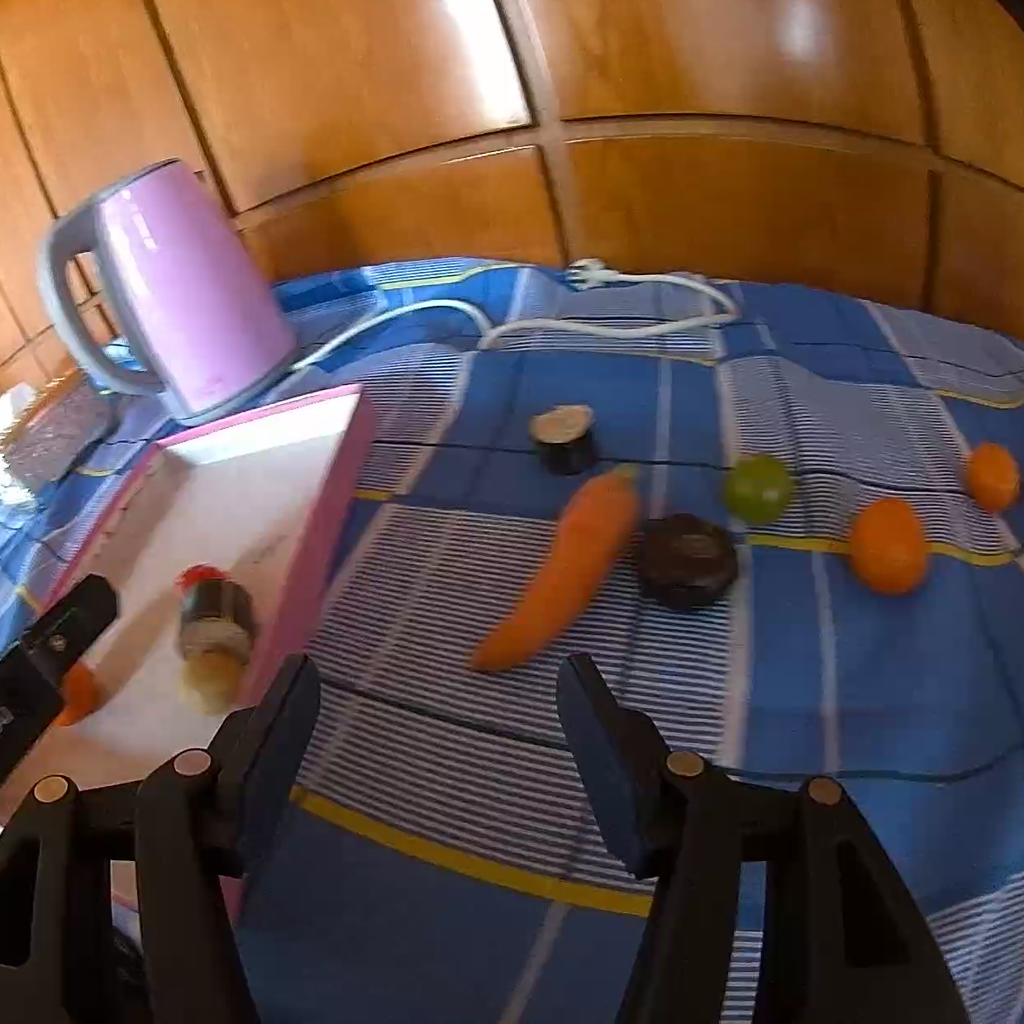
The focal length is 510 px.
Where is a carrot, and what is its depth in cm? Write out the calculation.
Location: (597, 521)
Endpoints: (544, 562), (595, 594)
Span in pixels = sqrt((595 - 544)^2 + (594 - 562)^2) = 60 px
Actual span ≈ 2.3 cm
Depth = focal length * actual span / span in pixels = 510 * 2.3 / 60 = 19.6 cm
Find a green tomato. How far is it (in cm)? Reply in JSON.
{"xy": [758, 488], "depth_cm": 18.7}
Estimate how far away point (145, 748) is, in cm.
18.7
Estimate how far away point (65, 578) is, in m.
0.262
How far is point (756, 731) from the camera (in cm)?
13.5
